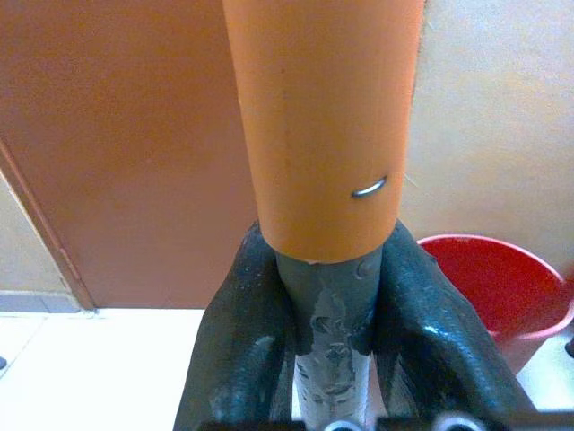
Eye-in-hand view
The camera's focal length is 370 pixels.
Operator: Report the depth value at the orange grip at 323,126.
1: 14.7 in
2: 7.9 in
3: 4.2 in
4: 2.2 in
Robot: 4: 2.2 in
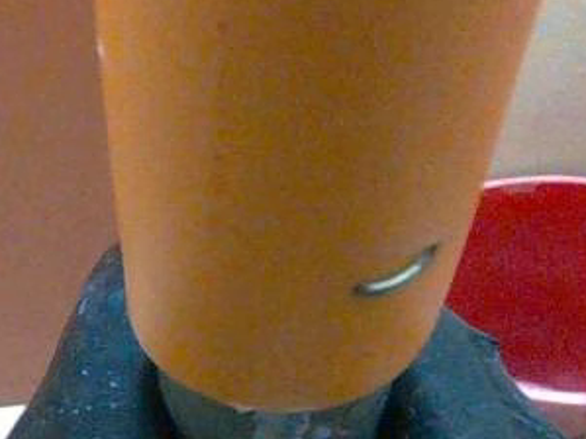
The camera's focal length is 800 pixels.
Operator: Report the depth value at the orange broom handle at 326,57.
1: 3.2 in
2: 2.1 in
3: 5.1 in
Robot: 2: 2.1 in
